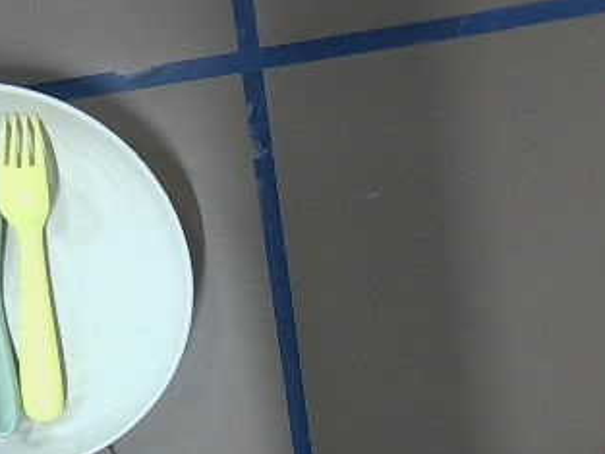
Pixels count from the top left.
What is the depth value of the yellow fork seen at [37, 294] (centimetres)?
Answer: 43.7cm.
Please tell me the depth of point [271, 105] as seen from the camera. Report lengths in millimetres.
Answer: 438mm.
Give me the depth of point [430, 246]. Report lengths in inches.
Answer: 18.2in.
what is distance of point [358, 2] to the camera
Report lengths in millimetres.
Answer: 430mm.
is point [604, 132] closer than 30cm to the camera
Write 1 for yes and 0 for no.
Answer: 0
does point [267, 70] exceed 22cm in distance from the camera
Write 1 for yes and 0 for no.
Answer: 1
